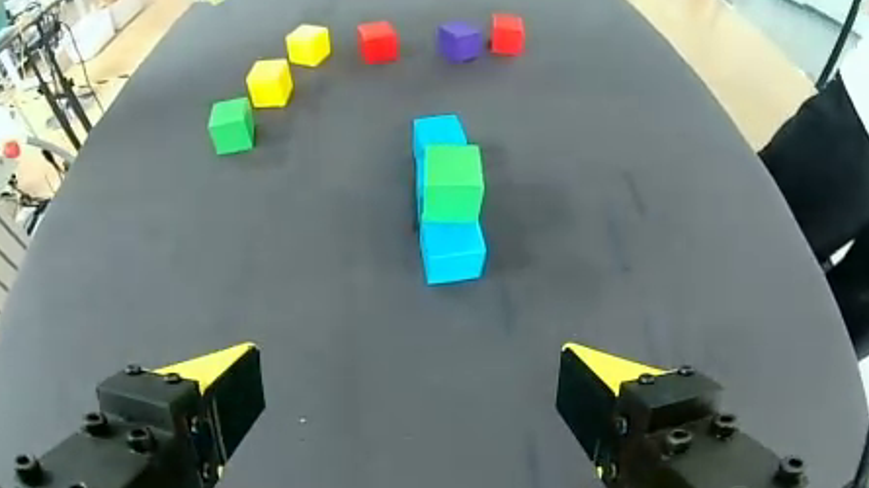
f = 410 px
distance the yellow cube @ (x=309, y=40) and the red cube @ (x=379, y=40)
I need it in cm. A straight line from the yellow cube @ (x=309, y=40) to the red cube @ (x=379, y=40) would be 6.7 centimetres long.
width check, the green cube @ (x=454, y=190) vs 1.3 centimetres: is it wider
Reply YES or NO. YES
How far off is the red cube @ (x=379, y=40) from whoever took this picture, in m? Seen from the camera, the red cube @ (x=379, y=40) lies at a depth of 0.361 metres.
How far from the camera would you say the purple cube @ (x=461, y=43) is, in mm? The distance between the lens and the purple cube @ (x=461, y=43) is 363 millimetres.
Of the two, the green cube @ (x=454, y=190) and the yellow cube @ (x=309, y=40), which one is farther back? Of the green cube @ (x=454, y=190) and the yellow cube @ (x=309, y=40), the more distant from the viewpoint is the yellow cube.
